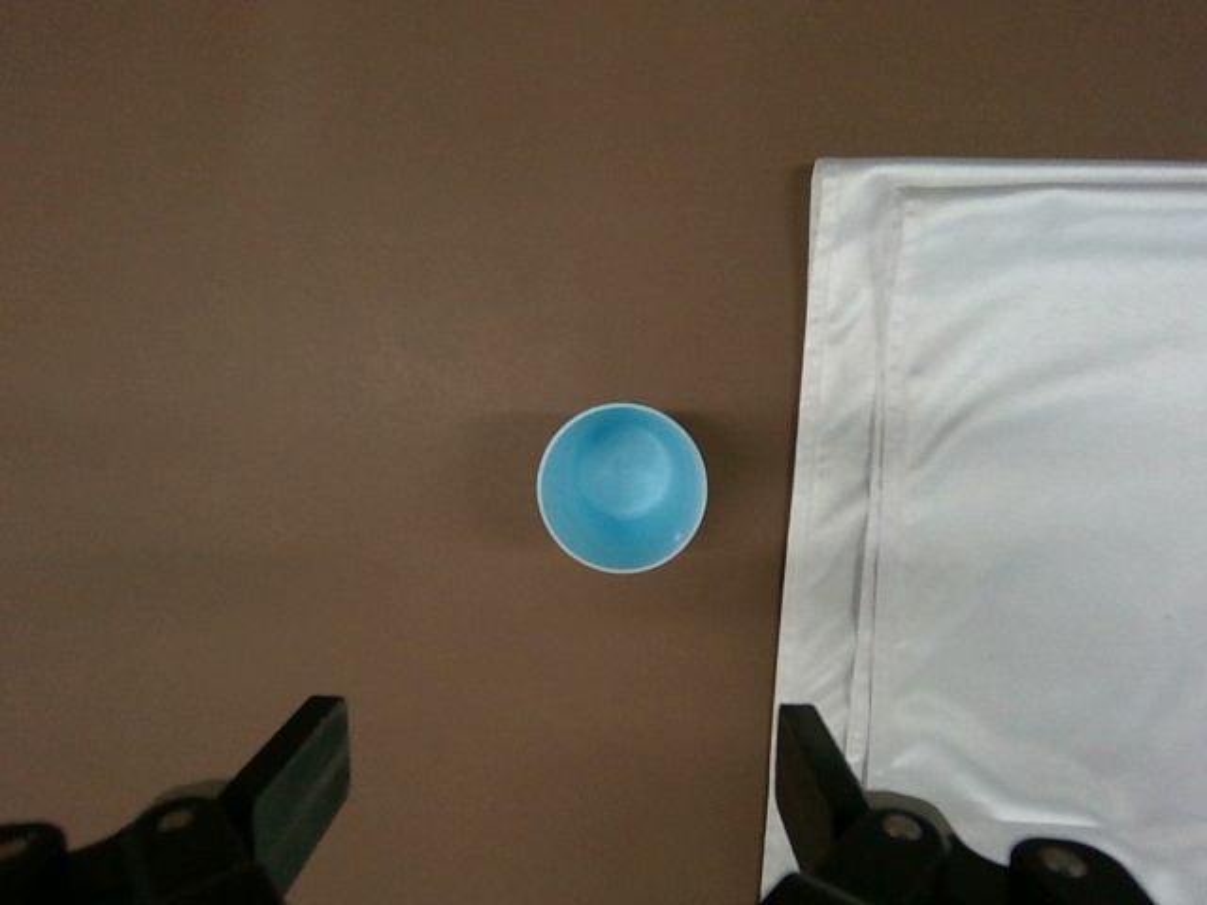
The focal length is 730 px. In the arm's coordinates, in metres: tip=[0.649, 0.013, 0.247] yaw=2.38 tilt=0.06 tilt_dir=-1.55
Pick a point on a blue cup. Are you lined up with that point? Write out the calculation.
Blue cup: pixel (623, 481)
Going straight down, the gripper lands at: (609, 549)
Error right in the image ≈ 0.009 m
Error up in the image ≈ 0.039 m
Image right, in the arm's axes = (cos(yaw), sin(yaw)) = (cos(2.38), sin(2.38)) = (-0.724, 0.690)
Image up, in the arm's axes = (-sin(yaw), cos(yaw)) = (-0.690, -0.724)
Move = error right · image right + error up · image up = 0.009 · (-0.724, 0.690) + 0.039 · (-0.690, -0.724) = (-0.033, -0.022) m
Goal = tip + move = (0.649, 0.013) + (-0.033, -0.022) = (0.616, -0.009) m
Distance to move = √((-0.033)² + (-0.022)²) = 0.040 m
Lined up (within 0.02 m)? 0.040 ≥ 0.02, so no
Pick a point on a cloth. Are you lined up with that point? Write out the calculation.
Cloth: pixel (994, 623)
Going straight down, the gripper lands at: (609, 549)
Error right in the image ≈ 0.215 m
Error up in the image ≈ -0.044 m
Image right, in the arm's axes = (cos(yaw), sin(yaw)) = (cos(2.38), sin(2.38)) = (-0.724, 0.690)
Image up, in the arm's axes = (-sin(yaw), cos(yaw)) = (-0.690, -0.724)
Move = error right · image right + error up · image up = 0.215 · (-0.724, 0.690) + (-0.044) · (-0.690, -0.724) = (-0.125, 0.180) m
Goal = tip + move = (0.649, 0.013) + (-0.125, 0.180) = (0.524, 0.193) m
Distance to move = √((-0.125)² + 0.180²) = 0.219 m
Lined up (within 0.02 m)? 0.219 ≥ 0.02, so no
